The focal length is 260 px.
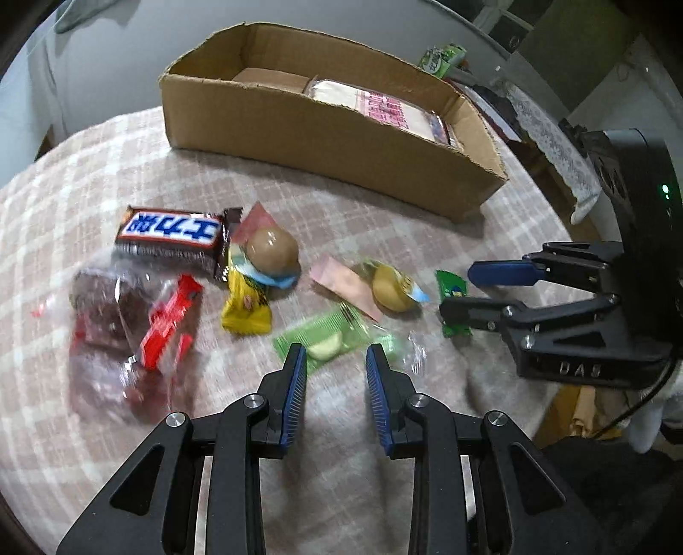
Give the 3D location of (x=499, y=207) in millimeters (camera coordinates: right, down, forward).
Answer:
(185, -87, 248)

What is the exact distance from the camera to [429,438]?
60mm

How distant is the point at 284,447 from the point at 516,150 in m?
0.95

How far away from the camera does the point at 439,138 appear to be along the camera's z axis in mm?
201

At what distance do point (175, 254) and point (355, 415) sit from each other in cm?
12.1

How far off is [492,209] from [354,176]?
170 millimetres

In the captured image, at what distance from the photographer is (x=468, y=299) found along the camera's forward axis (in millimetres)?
137

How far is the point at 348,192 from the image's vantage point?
0.590 ft

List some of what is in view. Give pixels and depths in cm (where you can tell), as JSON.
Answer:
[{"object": "green carton", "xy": [442, 60]}, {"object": "small sachet", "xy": [246, 303], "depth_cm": 11.7}, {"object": "lace-edged cloth", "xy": [551, 141]}, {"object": "pale wall", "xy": [107, 51]}, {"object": "egg-shaped snack", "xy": [273, 248], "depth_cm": 12.5}, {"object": "pink-and-white plaid cloth", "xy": [86, 179]}]

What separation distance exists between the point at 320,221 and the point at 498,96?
123.5 cm

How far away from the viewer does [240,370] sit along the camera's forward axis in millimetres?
115

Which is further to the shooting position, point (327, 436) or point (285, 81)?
point (285, 81)

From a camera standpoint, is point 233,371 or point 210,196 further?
point 210,196

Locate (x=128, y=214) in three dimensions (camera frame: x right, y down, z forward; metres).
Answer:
(-0.112, -0.037, 0.105)

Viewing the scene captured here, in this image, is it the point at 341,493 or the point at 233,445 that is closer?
the point at 233,445

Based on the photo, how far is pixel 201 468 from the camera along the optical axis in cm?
6.0

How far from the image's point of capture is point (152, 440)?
0.05 m

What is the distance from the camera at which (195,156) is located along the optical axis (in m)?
0.15
